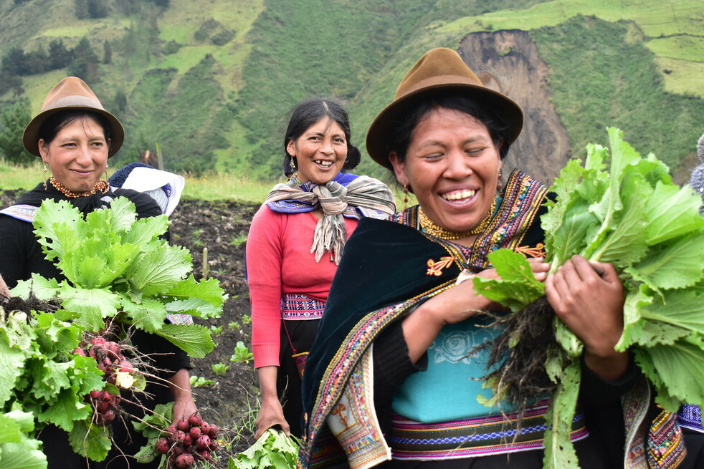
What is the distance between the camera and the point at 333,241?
11.2ft

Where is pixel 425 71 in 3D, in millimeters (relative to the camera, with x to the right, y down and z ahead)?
(221, -492, 2091)

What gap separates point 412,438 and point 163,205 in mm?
2366

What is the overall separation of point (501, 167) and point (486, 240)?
14.3 inches

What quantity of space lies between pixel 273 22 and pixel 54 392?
241 ft

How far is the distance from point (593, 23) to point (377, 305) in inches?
2208

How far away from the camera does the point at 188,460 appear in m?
2.74

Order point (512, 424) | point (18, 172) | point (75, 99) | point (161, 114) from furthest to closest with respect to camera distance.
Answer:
point (161, 114) → point (18, 172) → point (75, 99) → point (512, 424)

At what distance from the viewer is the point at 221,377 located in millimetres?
6447

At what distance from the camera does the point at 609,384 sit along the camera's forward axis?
5.70 feet

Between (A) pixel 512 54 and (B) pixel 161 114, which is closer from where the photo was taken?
(A) pixel 512 54

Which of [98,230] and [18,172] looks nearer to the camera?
[98,230]

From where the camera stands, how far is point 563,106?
45506 mm

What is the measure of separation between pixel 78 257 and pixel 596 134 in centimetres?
4266

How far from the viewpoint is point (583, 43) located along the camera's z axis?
50.9m

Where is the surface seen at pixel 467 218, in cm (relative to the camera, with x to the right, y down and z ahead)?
(34, -5, 205)

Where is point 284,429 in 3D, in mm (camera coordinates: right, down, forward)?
(-305, 889, 3165)

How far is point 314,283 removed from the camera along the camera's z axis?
3367 millimetres

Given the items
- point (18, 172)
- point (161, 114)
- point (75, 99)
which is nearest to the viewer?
point (75, 99)

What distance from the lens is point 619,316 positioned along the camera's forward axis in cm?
160

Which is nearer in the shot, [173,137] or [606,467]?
[606,467]

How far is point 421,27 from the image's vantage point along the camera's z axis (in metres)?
68.5

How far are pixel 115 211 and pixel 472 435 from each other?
1.71 m
